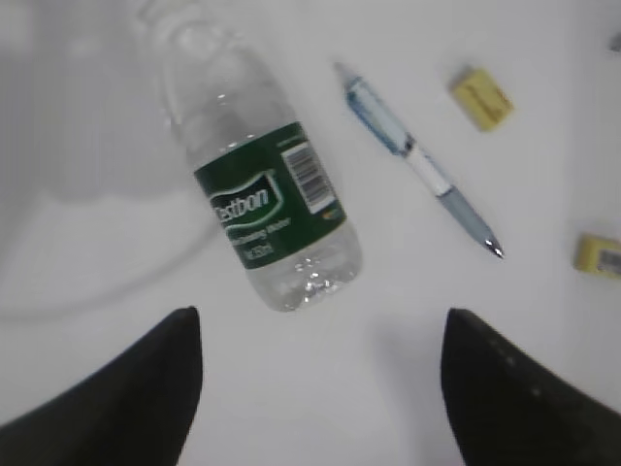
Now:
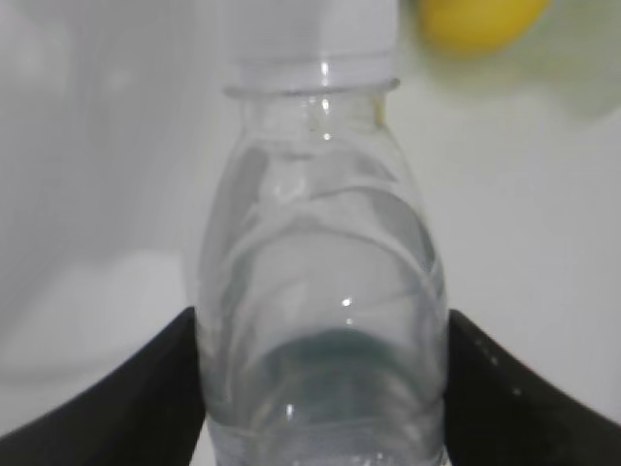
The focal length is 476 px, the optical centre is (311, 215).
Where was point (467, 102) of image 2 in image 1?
out of view
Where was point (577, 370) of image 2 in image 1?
[540, 40]
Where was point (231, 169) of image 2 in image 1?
out of view
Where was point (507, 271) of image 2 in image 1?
out of view
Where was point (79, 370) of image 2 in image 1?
[74, 117]
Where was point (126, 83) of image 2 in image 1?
out of view
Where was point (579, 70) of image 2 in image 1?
out of view
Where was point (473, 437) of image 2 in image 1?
on the gripper
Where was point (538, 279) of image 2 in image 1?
out of view
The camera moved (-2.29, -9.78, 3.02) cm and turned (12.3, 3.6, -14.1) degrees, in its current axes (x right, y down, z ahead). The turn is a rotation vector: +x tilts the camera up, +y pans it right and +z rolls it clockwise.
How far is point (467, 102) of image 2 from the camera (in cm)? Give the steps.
In image 1: out of view, so can't triangulate
Depth by eye ≈ 28.2 cm
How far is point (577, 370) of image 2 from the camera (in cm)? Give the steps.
In image 1: (540, 40)
Lens distortion: small
Corrected for the turn = (540, 40) rotated by (-12.3, -3.6, 14.1) degrees = (517, 204)
Shift in y = 204 - 370 = -166 px
Pixels from centre = 204 - 215 = -11 px
Depth = (focal length × move down - pixels from centre × move ahead) / shift = (476 × (-9.78) - (-11) × 3.02) / (-166) = (-4655.28 - (-33.22)) / (-166) = -4622.06 / (-166) = 27.8 cm
